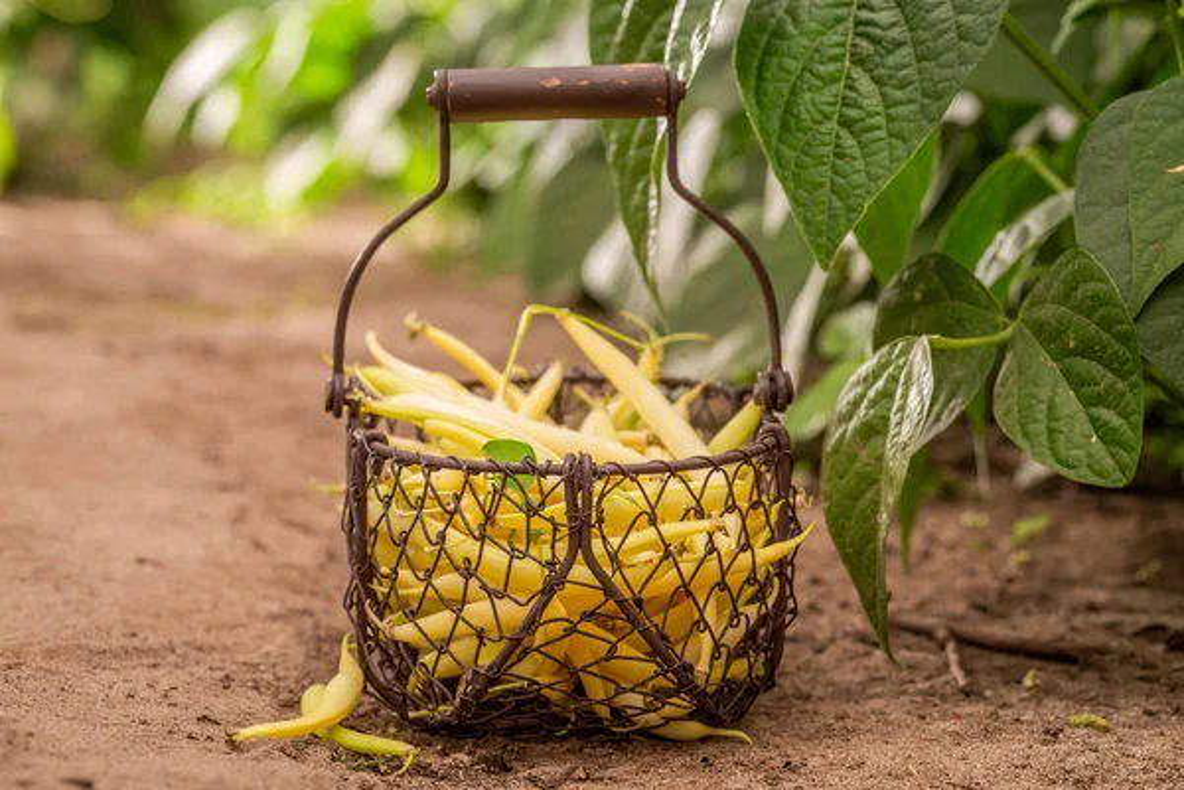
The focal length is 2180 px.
Give me the range from the camera to the yellow bean at [636, 390]. Tell me briefly.
33.3 inches.
Please work out how wide the yellow bean at [636, 390] is. Tell me briefly.
roughly 0.4 inches
What's the minimum gripper opening that fits around the basket handle? Tell me briefly.
Somewhere near 6.0 inches.
What is the maximum extent of the green leaf at [875, 465]? Answer in a sentence.
I'd say 4.5 inches.
How much distance separates the camera from the plant stem at [1050, 68]? Tell me briefly.
34.3 inches.
